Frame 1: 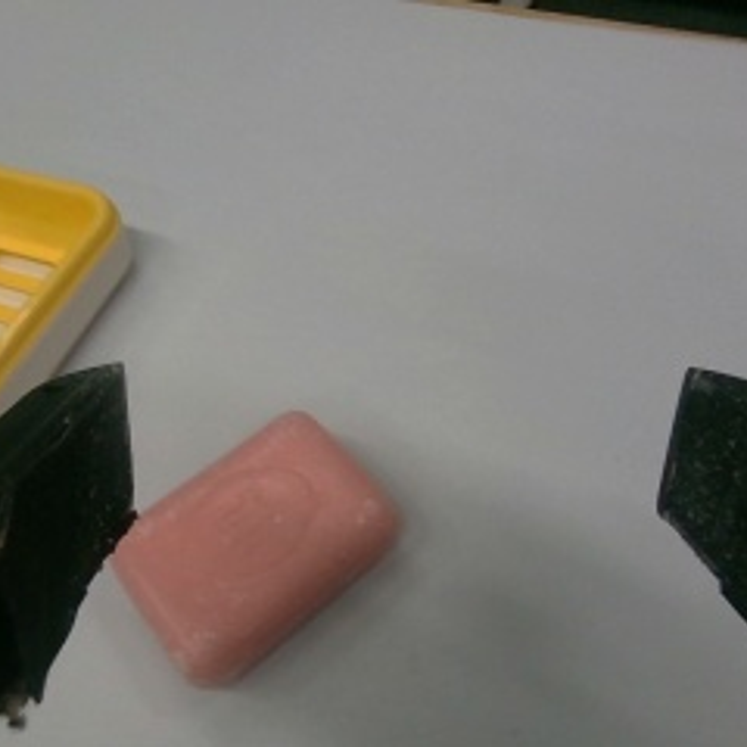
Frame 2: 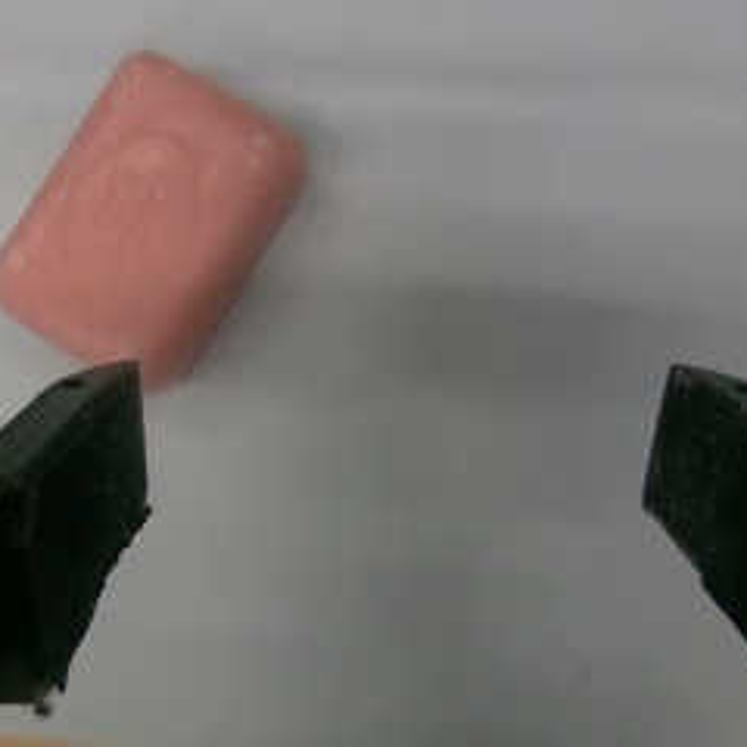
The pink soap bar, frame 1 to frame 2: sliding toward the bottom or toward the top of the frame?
toward the top
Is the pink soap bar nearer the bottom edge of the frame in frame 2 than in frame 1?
no
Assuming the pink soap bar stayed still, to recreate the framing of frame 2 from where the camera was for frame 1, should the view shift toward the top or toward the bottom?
toward the bottom
